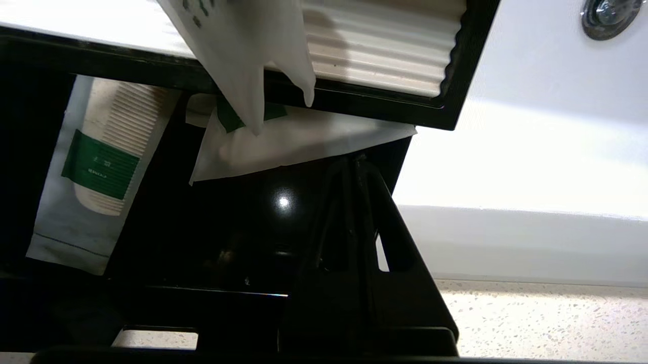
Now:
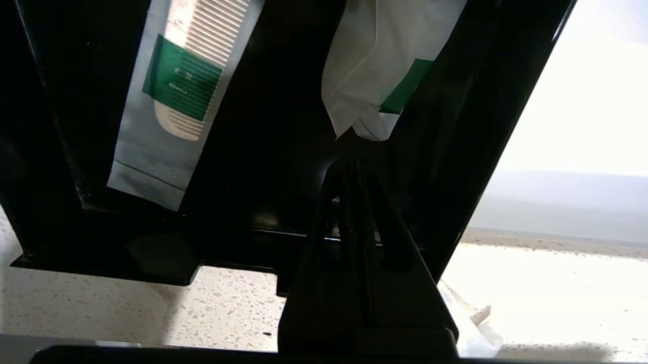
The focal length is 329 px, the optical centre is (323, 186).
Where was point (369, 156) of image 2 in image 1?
[282, 223]
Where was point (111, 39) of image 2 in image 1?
[28, 132]
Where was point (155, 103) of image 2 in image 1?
[74, 185]
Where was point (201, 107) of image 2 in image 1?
[120, 188]
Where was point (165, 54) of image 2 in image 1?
[83, 145]
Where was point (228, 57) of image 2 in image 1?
[144, 148]
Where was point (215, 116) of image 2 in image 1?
[135, 195]
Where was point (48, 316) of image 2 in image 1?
out of view
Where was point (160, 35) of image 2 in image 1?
[78, 130]
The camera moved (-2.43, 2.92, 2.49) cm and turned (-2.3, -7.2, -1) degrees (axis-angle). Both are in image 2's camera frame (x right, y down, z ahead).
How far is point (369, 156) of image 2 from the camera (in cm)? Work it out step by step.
In image 1: (282, 223)
Lens distortion: small
With the camera's turn undone = (282, 223) rotated by (2.3, 7.2, 1) degrees = (323, 209)
Disparity in y = 209 - 156 = 53 px
Pixels from centre = 209 - 186 = 23 px
Depth = (focal length · move down - pixels from centre · move ahead) / disparity = (329 · 2.92 - 23 · 2.49) / 53 = (960.68 - 57.27) / 53 = 903.41 / 53 = 17.0 cm
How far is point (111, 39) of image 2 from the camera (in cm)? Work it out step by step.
In image 1: (28, 132)
Lens distortion: small
With the camera's turn undone = (28, 132) rotated by (2.3, 7.2, 1) degrees = (95, 120)
Disparity in y = 120 - 39 = 81 px
Pixels from centre = 120 - 186 = -66 px
Depth = (focal length · move down - pixels from centre · move ahead) / disparity = (329 · 2.92 - (-66) · 2.49) / 81 = (960.68 - (-164.34)) / 81 = 1125.02 / 81 = 13.9 cm
